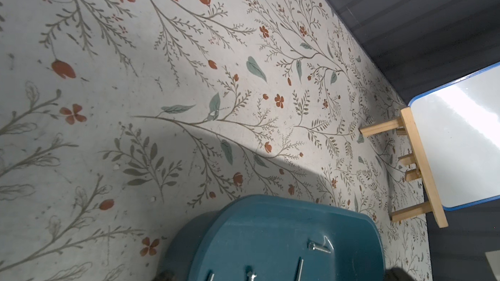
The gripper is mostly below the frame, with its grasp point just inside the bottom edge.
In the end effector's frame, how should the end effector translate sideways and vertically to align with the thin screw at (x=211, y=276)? 5.1 cm to the left, then 7.9 cm down
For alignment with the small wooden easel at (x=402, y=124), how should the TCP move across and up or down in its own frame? 20.8 cm to the right, then 6.6 cm down
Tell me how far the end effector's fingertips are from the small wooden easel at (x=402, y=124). 38.0 cm
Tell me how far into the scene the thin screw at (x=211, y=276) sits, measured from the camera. 18.4 cm
